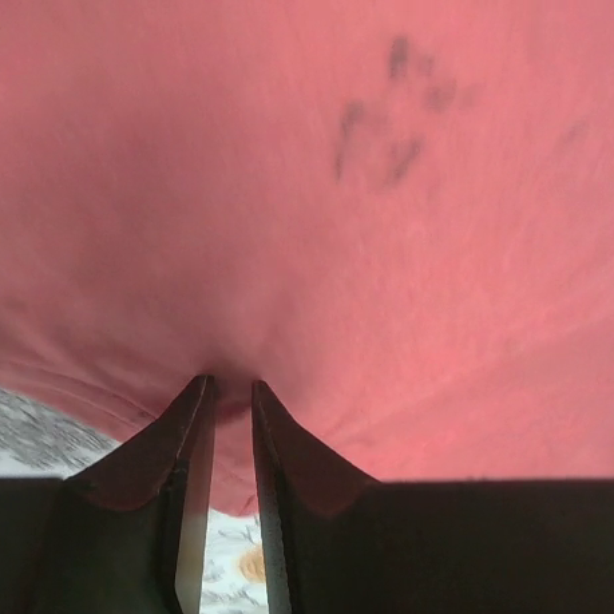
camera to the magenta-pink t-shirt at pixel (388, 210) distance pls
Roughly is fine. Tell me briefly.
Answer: Around 0.12 meters.
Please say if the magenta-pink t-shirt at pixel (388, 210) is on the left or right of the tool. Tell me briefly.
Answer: From what I can see, right.
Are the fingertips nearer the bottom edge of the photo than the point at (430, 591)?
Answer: No.
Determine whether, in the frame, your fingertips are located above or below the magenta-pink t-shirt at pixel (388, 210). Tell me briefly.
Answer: The fingertips appear below the magenta-pink t-shirt at pixel (388, 210) in the frame.
